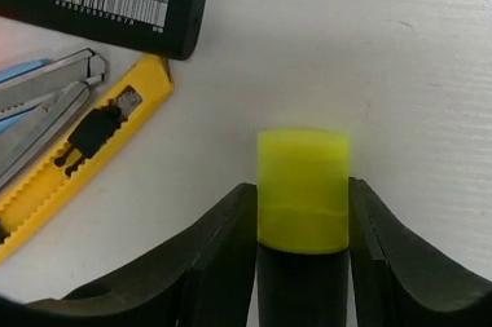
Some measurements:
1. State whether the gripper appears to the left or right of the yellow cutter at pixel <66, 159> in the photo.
Right.
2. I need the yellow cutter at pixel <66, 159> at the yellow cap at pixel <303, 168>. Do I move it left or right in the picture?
Right.
